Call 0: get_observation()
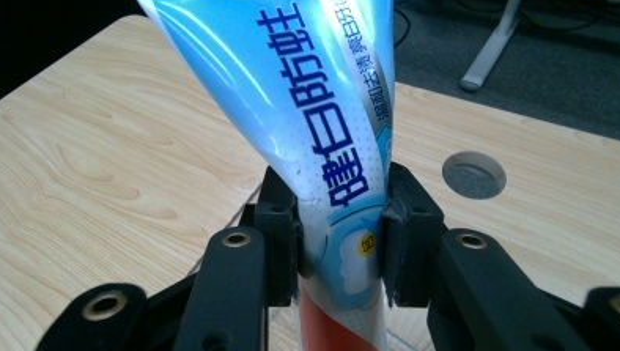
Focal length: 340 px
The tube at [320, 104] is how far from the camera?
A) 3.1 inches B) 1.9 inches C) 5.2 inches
A) 3.1 inches
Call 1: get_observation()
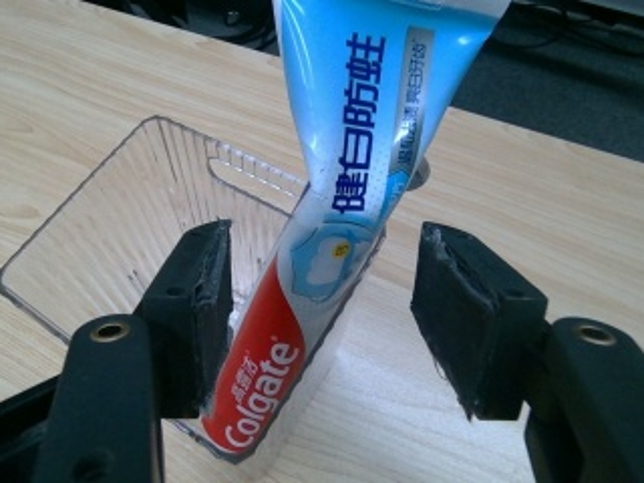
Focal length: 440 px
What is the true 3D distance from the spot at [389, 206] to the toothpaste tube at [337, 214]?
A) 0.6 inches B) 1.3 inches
A) 0.6 inches
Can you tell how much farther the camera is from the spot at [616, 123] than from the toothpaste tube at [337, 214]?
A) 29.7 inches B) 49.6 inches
B) 49.6 inches
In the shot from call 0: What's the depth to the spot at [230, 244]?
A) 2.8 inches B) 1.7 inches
A) 2.8 inches
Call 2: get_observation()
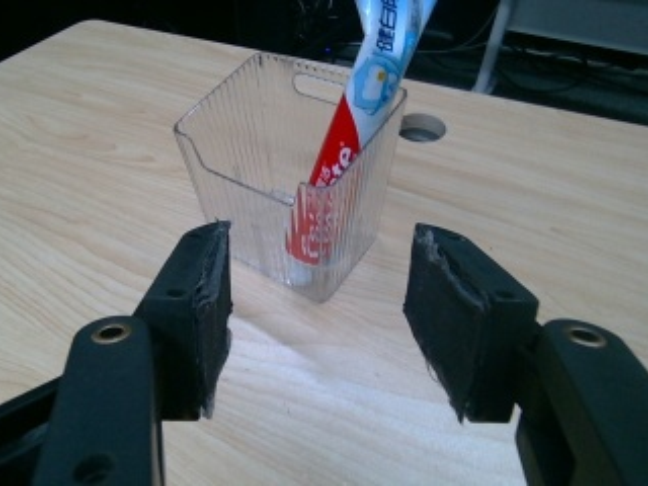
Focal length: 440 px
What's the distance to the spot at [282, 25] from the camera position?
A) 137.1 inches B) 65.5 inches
B) 65.5 inches
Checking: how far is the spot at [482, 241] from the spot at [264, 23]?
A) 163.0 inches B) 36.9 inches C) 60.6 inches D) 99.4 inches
C) 60.6 inches
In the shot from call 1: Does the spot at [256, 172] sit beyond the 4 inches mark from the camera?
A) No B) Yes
B) Yes
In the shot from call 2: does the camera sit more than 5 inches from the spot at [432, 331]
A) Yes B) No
B) No
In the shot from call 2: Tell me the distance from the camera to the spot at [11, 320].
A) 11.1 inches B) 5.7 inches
A) 11.1 inches
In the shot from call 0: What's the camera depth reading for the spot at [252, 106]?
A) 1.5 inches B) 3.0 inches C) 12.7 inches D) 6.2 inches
B) 3.0 inches
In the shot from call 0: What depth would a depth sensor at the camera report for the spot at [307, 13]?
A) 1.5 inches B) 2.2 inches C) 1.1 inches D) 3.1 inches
D) 3.1 inches
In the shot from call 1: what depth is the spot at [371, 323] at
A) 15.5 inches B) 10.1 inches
B) 10.1 inches
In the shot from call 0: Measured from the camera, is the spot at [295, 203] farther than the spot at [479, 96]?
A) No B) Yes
A) No
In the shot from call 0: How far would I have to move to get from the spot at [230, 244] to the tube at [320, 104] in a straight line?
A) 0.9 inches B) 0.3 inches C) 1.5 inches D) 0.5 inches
C) 1.5 inches
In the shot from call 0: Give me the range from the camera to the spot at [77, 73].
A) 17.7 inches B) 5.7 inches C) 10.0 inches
A) 17.7 inches
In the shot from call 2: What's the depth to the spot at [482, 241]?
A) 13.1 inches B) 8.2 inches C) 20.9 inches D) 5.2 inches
A) 13.1 inches
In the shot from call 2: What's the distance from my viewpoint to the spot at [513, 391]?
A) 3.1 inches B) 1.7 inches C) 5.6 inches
A) 3.1 inches
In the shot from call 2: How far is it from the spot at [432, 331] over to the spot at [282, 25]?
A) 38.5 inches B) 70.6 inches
B) 70.6 inches
